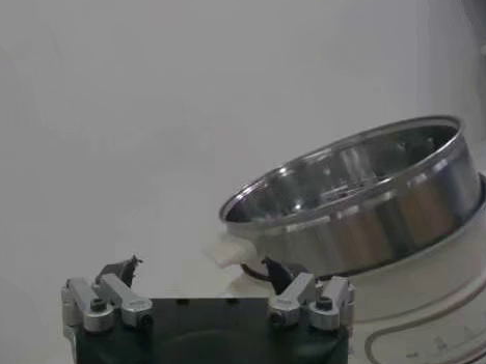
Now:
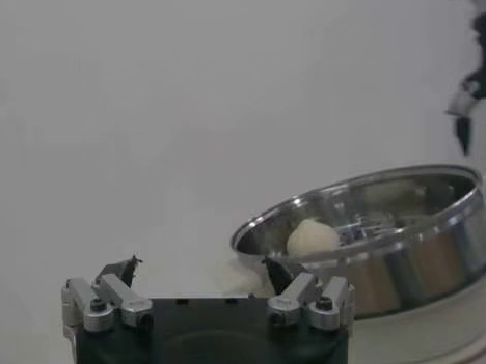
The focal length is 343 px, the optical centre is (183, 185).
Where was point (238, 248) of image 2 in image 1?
[227, 218]
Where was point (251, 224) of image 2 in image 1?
[239, 196]
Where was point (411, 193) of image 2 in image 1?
[392, 151]
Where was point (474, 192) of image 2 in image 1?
[457, 137]
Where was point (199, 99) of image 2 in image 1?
[175, 76]
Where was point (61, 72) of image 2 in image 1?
[28, 57]
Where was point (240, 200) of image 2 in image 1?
[224, 177]
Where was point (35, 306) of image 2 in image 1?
[23, 303]
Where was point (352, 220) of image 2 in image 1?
[337, 184]
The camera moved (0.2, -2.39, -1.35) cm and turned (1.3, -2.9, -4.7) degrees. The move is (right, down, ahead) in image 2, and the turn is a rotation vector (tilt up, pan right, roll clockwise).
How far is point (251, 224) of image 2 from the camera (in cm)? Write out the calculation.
Same point in image 1: (239, 196)
Lens distortion: small
Corrected for the turn = (239, 196) rotated by (-1.3, 2.9, 4.7) degrees = (256, 209)
Shift in y = 209 - 224 = -15 px
Pixels from centre = 209 - 185 = 24 px
Depth = (focal length × move down - pixels from centre × move ahead) / shift = (343 × (-2.39) - 24 × (-1.35)) / (-15) = (-819.77 - (-32.4)) / (-15) = -787.37 / (-15) = 52.5 cm
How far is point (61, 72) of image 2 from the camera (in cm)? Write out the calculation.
Same point in image 1: (28, 57)
Lens distortion: small
Corrected for the turn = (28, 57) rotated by (-1.3, 2.9, 4.7) degrees = (60, 57)
Shift in y = 57 - 72 = -15 px
Pixels from centre = 57 - 185 = -128 px
Depth = (focal length × move down - pixels from centre × move ahead) / shift = (343 × (-2.39) - (-128) × (-1.35)) / (-15) = (-819.77 - 172.8) / (-15) = -992.57 / (-15) = 66.2 cm
